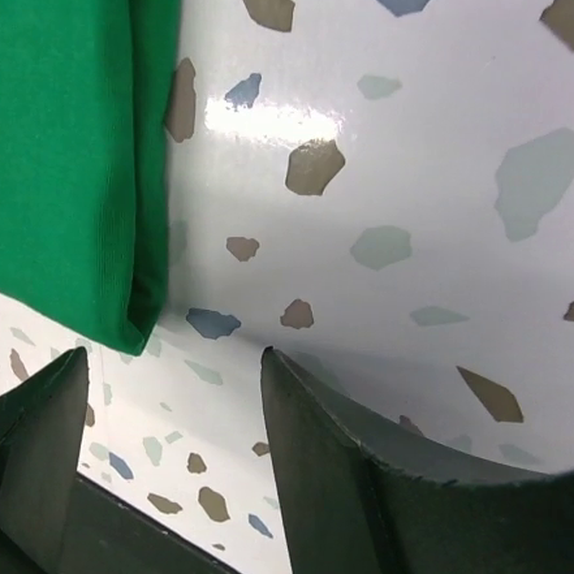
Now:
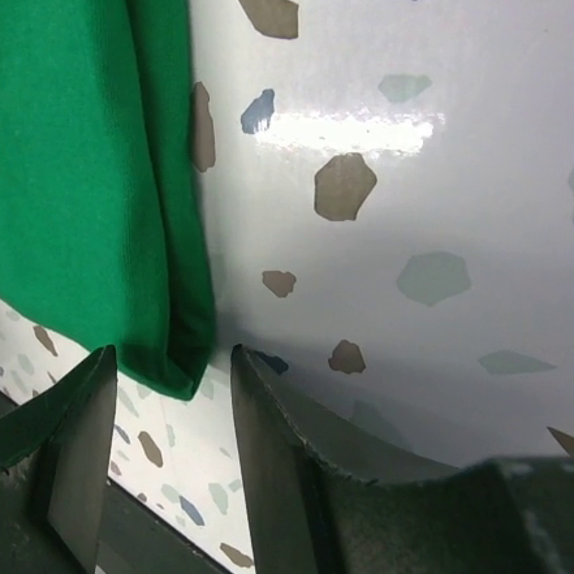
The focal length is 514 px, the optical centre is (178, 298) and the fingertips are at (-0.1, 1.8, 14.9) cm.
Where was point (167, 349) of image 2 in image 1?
[127, 310]
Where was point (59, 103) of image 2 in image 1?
[37, 62]
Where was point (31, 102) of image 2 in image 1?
[1, 56]
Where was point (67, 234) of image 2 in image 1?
[26, 193]
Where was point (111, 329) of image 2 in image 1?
[71, 289]
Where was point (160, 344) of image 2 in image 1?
[122, 305]
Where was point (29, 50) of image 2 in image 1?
[4, 2]
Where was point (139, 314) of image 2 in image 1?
[107, 275]
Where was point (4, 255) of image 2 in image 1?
out of view
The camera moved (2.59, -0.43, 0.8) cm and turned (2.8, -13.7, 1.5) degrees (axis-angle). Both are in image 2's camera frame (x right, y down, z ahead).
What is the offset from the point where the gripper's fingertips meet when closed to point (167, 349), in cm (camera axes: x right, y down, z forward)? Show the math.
In image 1: (127, 310)
Lens distortion: small
With the camera's turn undone = (127, 310) rotated by (-2.8, 13.7, -1.5) degrees = (251, 335)
Shift in x = 251 - 167 = 84 px
Pixels from centre = 251 - 178 = 73 px
Depth = (focal length * move right - pixels from centre * move ahead) / shift = (514 * 2.59 - 73 * 0.8) / 84 = (1331.26 - 58.4) / 84 = 1272.86 / 84 = 15.2 cm
Right of the camera = (x - centre x) * depth / focal length = (167 - 178) * 15.2 / 514 = -0.3 cm
Down from the camera = (y - centre y) * depth / focal length = (349 - 298) * 15.2 / 514 = 1.5 cm
From the fingertips = (right, down, depth) - fingertips = (-0.3, 1.5, 15.2) - (-0.1, 1.8, 14.9) = (-0.2, -0.3, 0.3) cm
Between the fingers? yes
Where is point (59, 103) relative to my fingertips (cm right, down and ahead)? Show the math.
In image 1: (37, 62)
Lens distortion: small
With the camera's turn undone = (37, 62) rotated by (-2.8, 13.7, -1.5) degrees = (159, 102)
Shift in x = 159 - 59 = 100 px
Pixels from centre = 159 - 178 = -19 px
Depth = (focal length * move right - pixels from centre * move ahead) / shift = (514 * 2.59 - (-19) * 0.8) / 100 = (1331.26 - (-15.2)) / 100 = 1346.46 / 100 = 13.5 cm
Right of the camera = (x - centre x) * depth / focal length = (59 - 178) * 13.5 / 514 = -3.1 cm
Down from the camera = (y - centre y) * depth / focal length = (103 - 298) * 13.5 / 514 = -5.1 cm
From the fingertips = (right, down, depth) - fingertips = (-3.1, -5.1, 13.5) - (-0.1, 1.8, 14.9) = (-3.0, -6.9, -1.4) cm
Between the fingers? no
